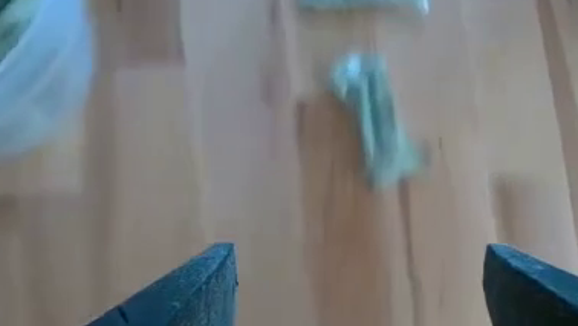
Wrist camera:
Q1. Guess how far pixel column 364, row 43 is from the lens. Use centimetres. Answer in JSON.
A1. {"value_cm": 23.1}

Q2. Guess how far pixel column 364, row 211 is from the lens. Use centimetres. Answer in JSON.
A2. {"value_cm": 21.8}

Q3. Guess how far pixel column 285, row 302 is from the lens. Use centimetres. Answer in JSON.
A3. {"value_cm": 20.6}

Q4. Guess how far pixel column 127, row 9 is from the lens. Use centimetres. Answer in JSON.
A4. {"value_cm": 21.5}

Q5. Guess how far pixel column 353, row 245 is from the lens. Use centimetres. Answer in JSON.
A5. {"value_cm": 21.5}

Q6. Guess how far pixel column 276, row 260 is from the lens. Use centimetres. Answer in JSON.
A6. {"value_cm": 20.8}

